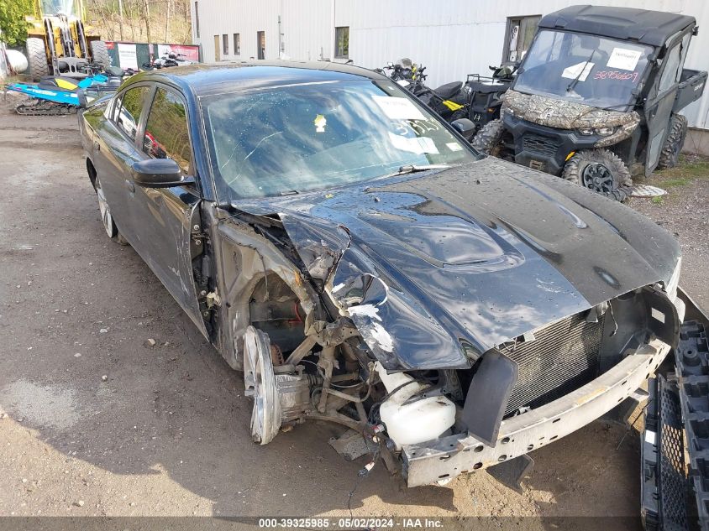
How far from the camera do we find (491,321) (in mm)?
2029

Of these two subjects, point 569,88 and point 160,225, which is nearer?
point 160,225

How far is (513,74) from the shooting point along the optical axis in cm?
894

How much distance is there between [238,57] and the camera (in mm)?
24863

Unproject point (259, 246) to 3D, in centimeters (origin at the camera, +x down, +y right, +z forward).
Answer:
(-9, -45, 261)

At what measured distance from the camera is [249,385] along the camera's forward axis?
112 inches

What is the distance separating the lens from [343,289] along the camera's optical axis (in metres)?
2.18

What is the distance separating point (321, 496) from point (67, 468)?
128 cm

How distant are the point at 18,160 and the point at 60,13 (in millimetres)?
9951

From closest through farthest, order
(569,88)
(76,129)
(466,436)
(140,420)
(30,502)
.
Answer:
(466,436) → (30,502) → (140,420) → (569,88) → (76,129)

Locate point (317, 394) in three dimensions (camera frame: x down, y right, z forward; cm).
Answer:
(61, -18, 261)

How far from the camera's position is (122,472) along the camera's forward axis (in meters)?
2.73

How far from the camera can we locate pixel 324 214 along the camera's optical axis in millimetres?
2639

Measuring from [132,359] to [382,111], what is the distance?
7.61 ft

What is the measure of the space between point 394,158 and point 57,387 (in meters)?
2.49

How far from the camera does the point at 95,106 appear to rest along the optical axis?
5.63m

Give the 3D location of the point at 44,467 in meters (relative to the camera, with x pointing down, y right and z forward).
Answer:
(1.01, -1.54, 2.76)

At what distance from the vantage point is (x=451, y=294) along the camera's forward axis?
2121 millimetres

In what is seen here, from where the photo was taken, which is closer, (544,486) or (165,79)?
(544,486)

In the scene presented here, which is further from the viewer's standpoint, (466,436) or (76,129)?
(76,129)

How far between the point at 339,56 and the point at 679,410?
16.0 m

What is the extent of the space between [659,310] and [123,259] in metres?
4.45

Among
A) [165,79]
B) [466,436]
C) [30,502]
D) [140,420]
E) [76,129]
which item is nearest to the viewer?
[466,436]
